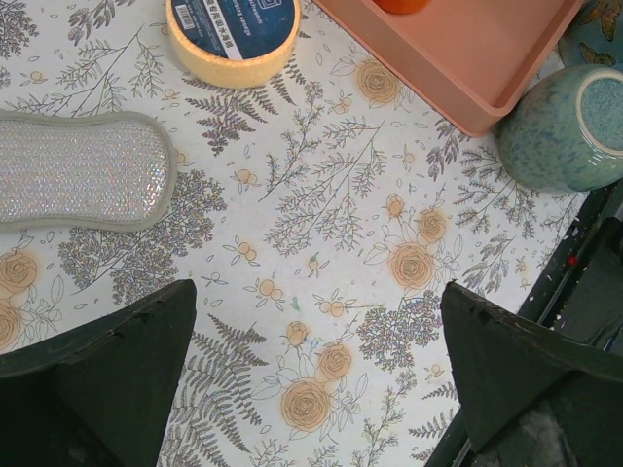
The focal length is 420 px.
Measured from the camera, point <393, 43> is 14 in away.
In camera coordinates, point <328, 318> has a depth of 14 in.
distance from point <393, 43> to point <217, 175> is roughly 8 in
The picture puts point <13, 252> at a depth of 12 in.
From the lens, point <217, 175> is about 14 in away.
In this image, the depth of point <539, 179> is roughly 14 in.
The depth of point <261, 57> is 13 in.
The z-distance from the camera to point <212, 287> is 13 in.
